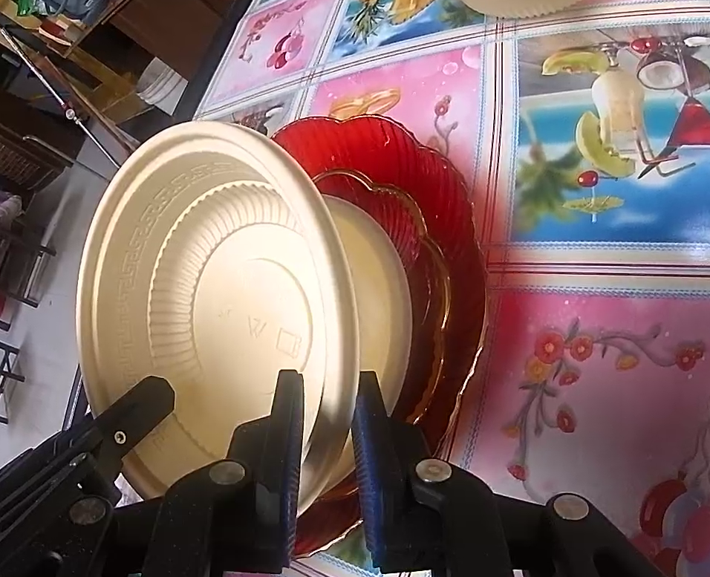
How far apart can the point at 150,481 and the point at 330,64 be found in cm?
29.2

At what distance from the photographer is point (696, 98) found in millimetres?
155

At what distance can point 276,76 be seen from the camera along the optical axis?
1.125 ft

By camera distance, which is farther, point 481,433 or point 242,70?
point 242,70

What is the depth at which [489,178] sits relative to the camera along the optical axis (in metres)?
0.206

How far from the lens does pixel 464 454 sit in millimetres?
168

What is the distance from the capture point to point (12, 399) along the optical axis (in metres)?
2.306

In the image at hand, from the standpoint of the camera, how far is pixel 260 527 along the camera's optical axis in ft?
0.238

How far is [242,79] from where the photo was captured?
375 millimetres

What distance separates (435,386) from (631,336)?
0.078m

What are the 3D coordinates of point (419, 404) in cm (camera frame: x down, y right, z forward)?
(3.9, 2.2, 15.1)

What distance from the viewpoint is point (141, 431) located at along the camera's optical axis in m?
0.161

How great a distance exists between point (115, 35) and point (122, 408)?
2.168 meters

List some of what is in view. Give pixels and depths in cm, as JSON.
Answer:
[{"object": "gold-rimmed dish", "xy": [427, 311], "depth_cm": 16.4}]

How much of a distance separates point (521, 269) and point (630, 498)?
0.102m

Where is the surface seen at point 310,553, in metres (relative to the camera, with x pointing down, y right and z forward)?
(0.088, -0.013, 0.133)

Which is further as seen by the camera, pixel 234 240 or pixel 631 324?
pixel 234 240
